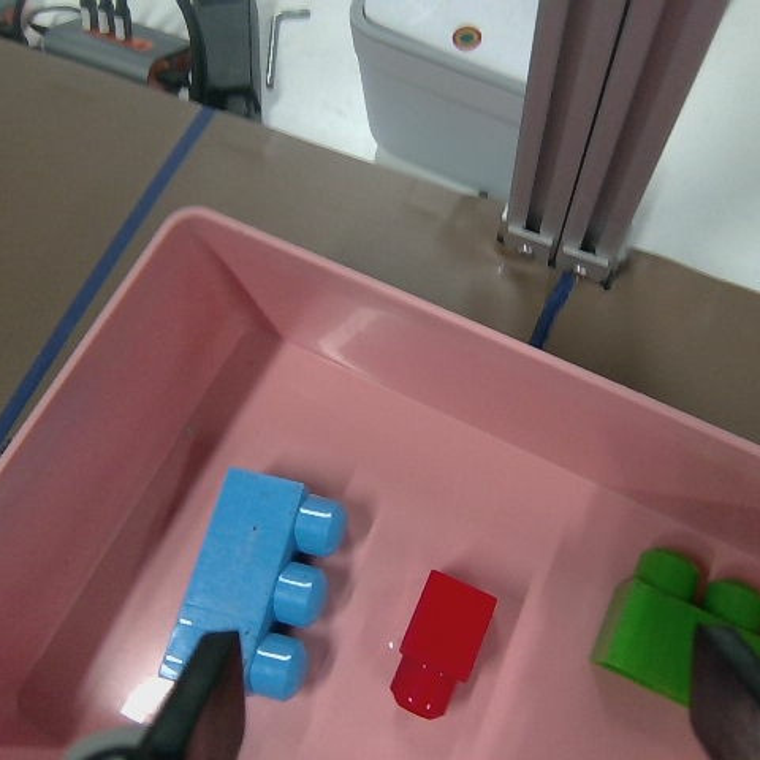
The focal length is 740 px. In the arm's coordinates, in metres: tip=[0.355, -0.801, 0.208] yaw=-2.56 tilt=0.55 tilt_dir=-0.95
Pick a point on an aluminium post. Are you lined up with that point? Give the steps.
Aluminium post: at (611, 129)
Spot straight below the gripper: (452, 681)
Error right in the picture ≈ 0.072 m
Error up in the picture ≈ 0.200 m
Picture right, in the arm's axes = (cos(yaw), sin(yaw)) = (cos(-2.56), sin(-2.56)) = (-0.836, -0.549)
Picture up, in the arm's axes = (-sin(yaw), cos(yaw)) = (0.549, -0.836)
Move = error right × picture right + error up × picture up = 0.072 × (-0.836, -0.549) + 0.200 × (0.549, -0.836) = (0.050, -0.207) m
New position = tip + move = (0.355, -0.801) + (0.050, -0.207) = (0.405, -1.008) m
Length of the move = √(0.050² + (-0.207)²) = 0.213 m
Lined up (within 0.02 m)? 0.213 ≥ 0.02, so no
